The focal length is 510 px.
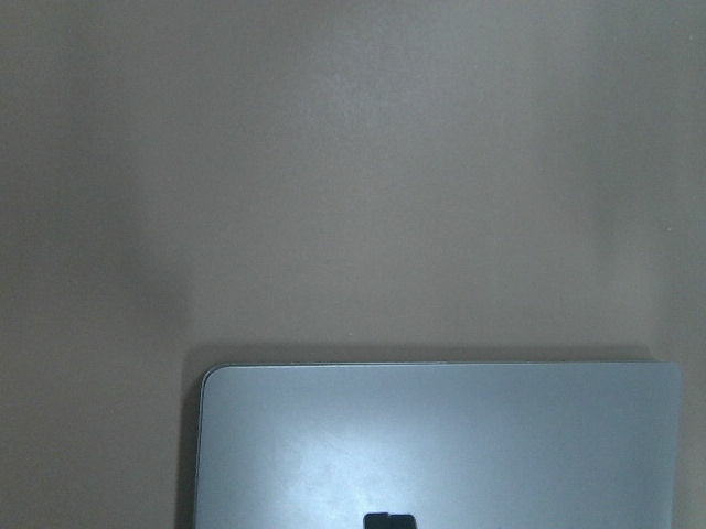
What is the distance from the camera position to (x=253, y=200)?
0.839 feet

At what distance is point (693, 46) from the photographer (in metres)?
0.397

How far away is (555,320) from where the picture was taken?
33.1 cm

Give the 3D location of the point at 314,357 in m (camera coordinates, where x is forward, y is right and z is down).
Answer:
(0.266, -0.020, 0.047)

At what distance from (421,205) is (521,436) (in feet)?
0.496

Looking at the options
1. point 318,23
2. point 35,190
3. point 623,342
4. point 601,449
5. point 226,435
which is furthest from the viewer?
point 623,342

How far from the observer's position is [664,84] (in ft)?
1.251

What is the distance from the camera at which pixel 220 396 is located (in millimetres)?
244

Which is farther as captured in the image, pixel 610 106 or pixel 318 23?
pixel 610 106

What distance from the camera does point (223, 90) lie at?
0.826 feet

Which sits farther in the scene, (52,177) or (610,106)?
(610,106)

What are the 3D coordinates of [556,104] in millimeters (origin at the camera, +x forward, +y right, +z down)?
(338, 134, -108)

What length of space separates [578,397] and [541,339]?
45 millimetres

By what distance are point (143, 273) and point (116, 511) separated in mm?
106

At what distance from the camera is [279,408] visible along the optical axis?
0.252 m

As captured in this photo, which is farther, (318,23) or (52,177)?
(318,23)

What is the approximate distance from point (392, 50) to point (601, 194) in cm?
17.7

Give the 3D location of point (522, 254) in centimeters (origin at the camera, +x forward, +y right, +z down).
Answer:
(32.3, 10.6, -0.8)

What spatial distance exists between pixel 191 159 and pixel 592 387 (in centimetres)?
28.2

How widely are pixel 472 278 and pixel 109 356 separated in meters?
0.199

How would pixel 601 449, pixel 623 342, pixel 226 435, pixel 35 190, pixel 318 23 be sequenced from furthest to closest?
pixel 623 342 → pixel 601 449 → pixel 318 23 → pixel 226 435 → pixel 35 190

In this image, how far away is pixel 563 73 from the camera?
13.41 inches

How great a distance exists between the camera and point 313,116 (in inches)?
10.63
